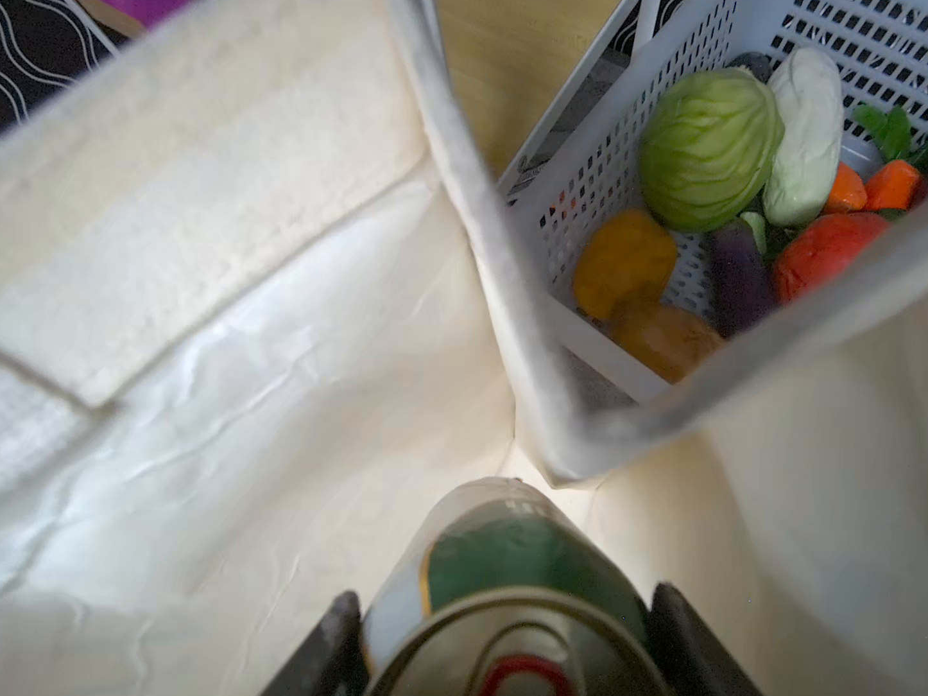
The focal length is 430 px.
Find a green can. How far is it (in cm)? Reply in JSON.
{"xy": [511, 668], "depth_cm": 6.8}
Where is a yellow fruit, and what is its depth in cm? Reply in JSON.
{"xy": [626, 262], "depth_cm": 29.2}
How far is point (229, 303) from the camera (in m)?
0.076
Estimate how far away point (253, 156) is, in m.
0.063
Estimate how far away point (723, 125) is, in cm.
26.2
